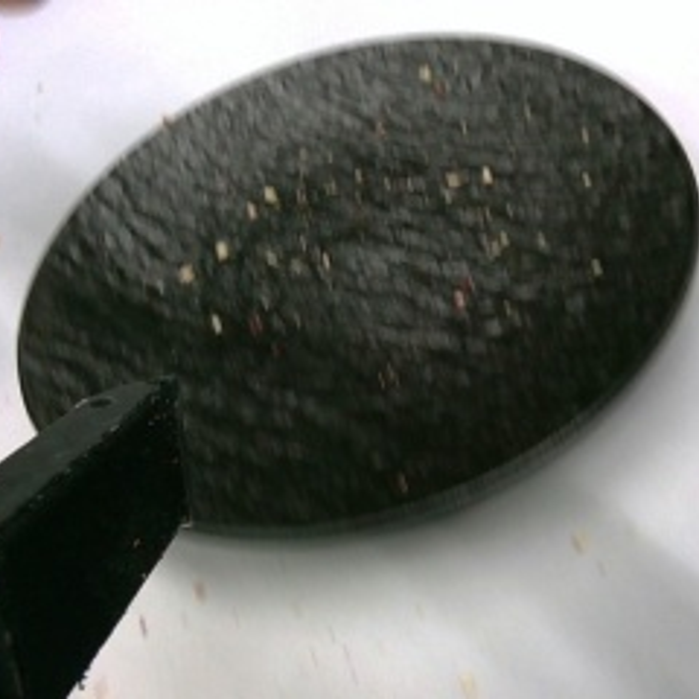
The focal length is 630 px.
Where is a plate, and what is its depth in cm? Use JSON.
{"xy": [374, 275], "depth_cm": 19.7}
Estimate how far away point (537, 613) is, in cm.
13.8
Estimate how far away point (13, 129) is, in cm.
32.1
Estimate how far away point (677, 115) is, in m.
0.231
